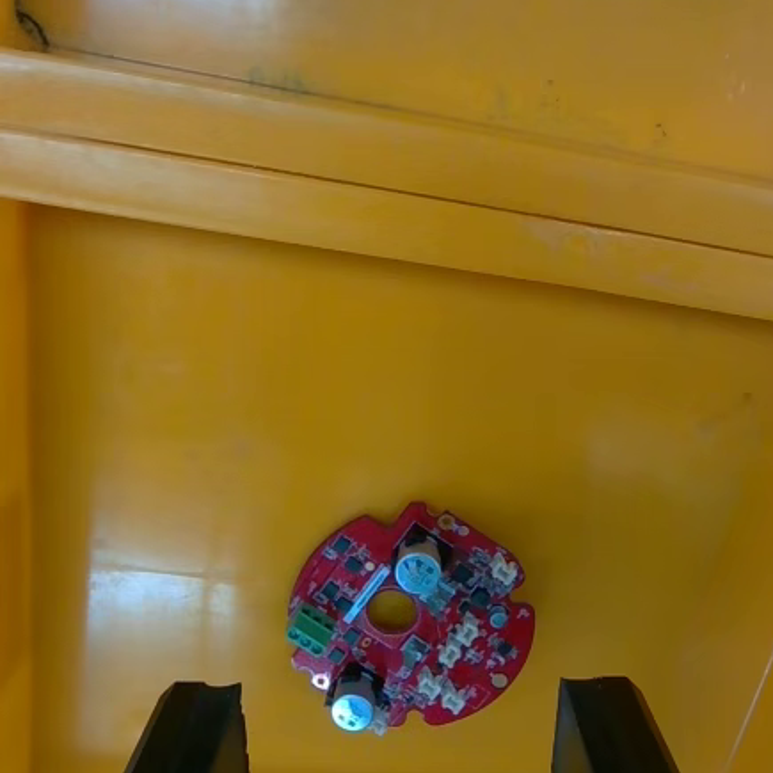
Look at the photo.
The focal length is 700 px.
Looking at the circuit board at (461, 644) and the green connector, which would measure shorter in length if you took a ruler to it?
the green connector
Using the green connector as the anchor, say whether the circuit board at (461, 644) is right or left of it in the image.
right
